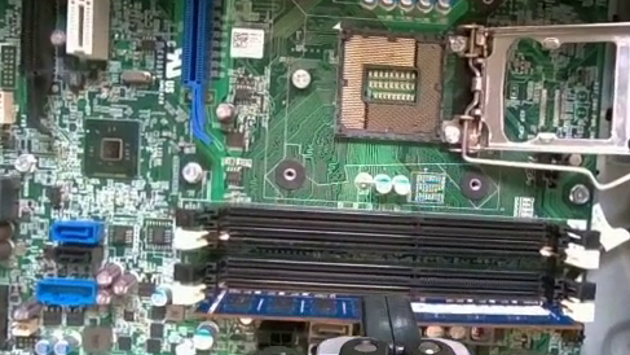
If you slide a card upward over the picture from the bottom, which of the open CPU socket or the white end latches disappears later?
The open CPU socket

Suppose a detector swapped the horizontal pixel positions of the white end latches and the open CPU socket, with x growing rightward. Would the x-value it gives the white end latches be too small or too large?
Too small

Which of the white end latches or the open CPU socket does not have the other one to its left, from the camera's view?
The open CPU socket

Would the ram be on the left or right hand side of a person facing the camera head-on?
Left

